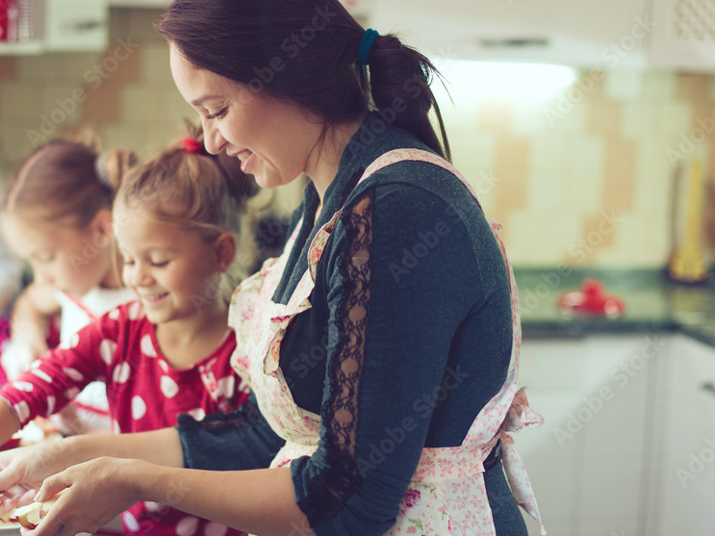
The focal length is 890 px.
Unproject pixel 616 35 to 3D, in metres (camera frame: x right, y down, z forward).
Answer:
(0.67, -0.60, 2.31)

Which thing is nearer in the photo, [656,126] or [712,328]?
[712,328]

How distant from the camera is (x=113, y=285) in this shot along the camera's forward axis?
6.09ft

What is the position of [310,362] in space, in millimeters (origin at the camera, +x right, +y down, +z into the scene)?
(-49, 98, 927)

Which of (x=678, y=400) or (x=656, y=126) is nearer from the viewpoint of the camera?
(x=678, y=400)

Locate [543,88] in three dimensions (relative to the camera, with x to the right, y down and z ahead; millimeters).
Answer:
(550, -534, 2657)

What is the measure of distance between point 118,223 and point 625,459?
1.58 m

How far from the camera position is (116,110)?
2.57m

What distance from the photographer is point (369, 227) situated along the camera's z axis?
2.72 ft

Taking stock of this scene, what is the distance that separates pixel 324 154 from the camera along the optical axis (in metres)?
1.01

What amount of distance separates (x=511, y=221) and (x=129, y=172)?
62.3 inches

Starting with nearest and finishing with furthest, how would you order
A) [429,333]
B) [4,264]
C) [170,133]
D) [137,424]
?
1. [429,333]
2. [137,424]
3. [4,264]
4. [170,133]

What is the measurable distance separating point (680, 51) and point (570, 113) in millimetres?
418

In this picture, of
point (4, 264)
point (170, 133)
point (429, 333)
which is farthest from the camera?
point (170, 133)

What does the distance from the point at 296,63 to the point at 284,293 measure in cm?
26

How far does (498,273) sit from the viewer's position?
88 centimetres

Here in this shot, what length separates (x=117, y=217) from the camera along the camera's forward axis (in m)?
1.35

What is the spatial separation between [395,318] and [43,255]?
1.37 meters

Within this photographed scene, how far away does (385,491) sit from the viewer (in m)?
0.85

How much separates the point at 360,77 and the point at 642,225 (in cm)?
198

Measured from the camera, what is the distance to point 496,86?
264 centimetres

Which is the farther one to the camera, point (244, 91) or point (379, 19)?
point (379, 19)

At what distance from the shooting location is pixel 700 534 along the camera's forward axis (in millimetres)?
2250
